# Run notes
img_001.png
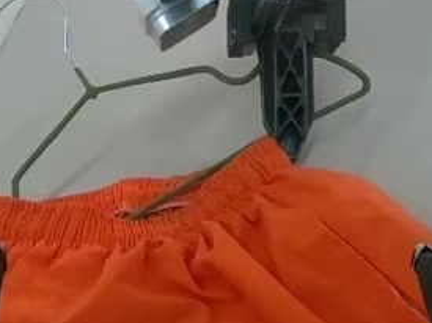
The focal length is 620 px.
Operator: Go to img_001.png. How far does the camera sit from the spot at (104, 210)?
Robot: 35.7 centimetres
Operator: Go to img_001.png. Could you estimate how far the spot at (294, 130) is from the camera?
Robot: 38.1 centimetres
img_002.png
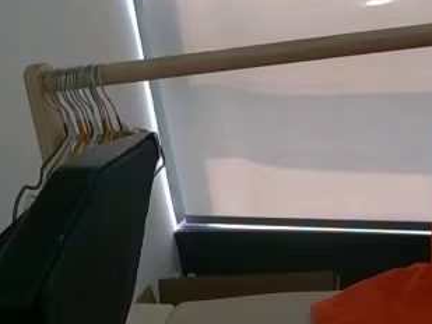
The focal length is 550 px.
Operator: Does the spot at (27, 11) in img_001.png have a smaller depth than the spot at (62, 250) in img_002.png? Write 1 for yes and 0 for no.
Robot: 0
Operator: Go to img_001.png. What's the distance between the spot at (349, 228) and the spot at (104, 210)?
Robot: 14.6 centimetres
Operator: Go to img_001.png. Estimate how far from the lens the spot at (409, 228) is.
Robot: 27.1 centimetres
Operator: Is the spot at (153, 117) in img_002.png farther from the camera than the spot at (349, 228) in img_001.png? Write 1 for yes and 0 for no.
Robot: 1
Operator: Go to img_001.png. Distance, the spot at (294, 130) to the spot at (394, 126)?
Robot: 6.0 centimetres
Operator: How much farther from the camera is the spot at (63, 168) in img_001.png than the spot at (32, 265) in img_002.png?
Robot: 36.3 centimetres
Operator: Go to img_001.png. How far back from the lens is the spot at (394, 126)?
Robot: 38.6 centimetres
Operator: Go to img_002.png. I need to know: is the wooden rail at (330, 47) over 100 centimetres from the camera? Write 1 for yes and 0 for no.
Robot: 0
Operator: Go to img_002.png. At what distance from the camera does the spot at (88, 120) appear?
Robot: 76.5 centimetres
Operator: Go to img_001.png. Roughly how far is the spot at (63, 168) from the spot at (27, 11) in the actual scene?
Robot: 28.9 centimetres
